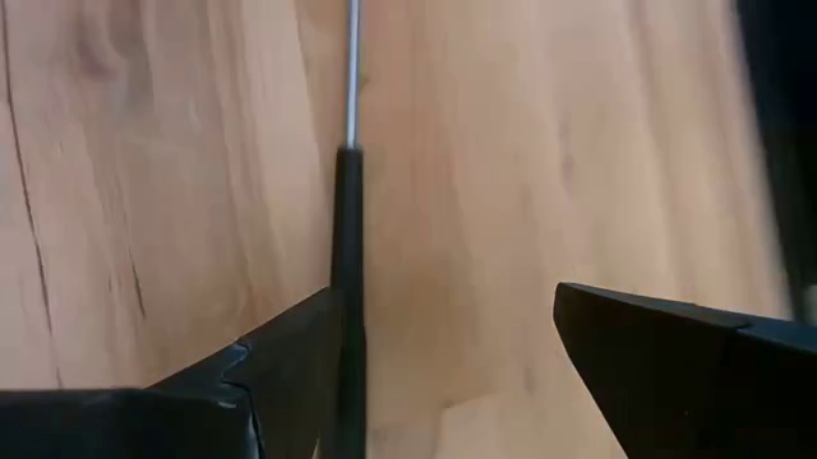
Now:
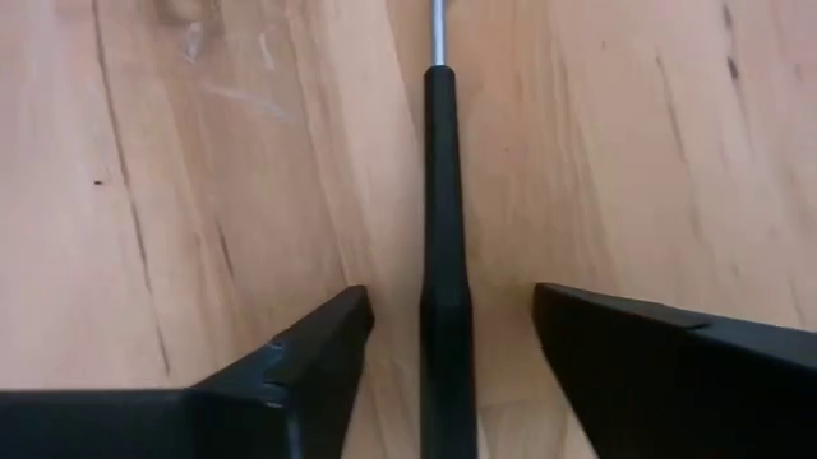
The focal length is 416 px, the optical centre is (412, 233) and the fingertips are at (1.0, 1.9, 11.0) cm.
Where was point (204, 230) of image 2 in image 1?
[118, 275]
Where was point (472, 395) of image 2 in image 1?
[365, 420]
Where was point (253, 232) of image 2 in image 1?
[169, 279]
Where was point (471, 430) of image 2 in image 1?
[363, 448]
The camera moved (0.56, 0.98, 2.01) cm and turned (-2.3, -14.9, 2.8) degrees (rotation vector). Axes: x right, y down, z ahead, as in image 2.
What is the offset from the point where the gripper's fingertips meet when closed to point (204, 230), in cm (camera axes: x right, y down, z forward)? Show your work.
Same point in image 1: (118, 275)
Lens distortion: small
With the camera's turn undone = (118, 275) rotated by (2.3, 14.9, -2.8) degrees = (260, 264)
Disparity in x = 260 - 204 = 56 px
Pixels from centre = 260 - 412 = -152 px
Depth = (focal length * move right - pixels from centre * move ahead) / disparity = (416 * 0.56 - (-152) * 2.01) / 56 = (232.96 - (-305.52)) / 56 = 538.48 / 56 = 9.6 cm
Right of the camera = (x - centre x) * depth / focal length = (204 - 412) * 9.6 / 416 = -4.8 cm
Down from the camera = (y - centre y) * depth / focal length = (230 - 233) * 9.6 / 416 = -0.1 cm
From the fingertips = (right, down, depth) - fingertips = (-4.8, -0.1, 9.6) - (1.0, 1.9, 11.0) = (-5.8, -2.0, -1.4) cm
Between the fingers? no
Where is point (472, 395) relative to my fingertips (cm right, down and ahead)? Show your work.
Same point in image 1: (365, 420)
Lens distortion: small
With the camera's turn undone = (365, 420) rotated by (2.3, 14.9, -2.8) degrees = (482, 401)
Disparity in x = 482 - 472 = 10 px
Pixels from centre = 482 - 412 = 70 px
Depth = (focal length * move right - pixels from centre * move ahead) / disparity = (416 * 0.56 - 70 * 2.01) / 10 = (232.96 - 140.7) / 10 = 92.26 / 10 = 9.2 cm
Right of the camera = (x - centre x) * depth / focal length = (472 - 412) * 9.2 / 416 = 1.3 cm
Down from the camera = (y - centre y) * depth / focal length = (395 - 233) * 9.2 / 416 = 3.6 cm
From the fingertips = (right, down, depth) - fingertips = (1.3, 3.6, 9.2) - (1.0, 1.9, 11.0) = (0.3, 1.7, -1.8) cm
Between the fingers? maybe
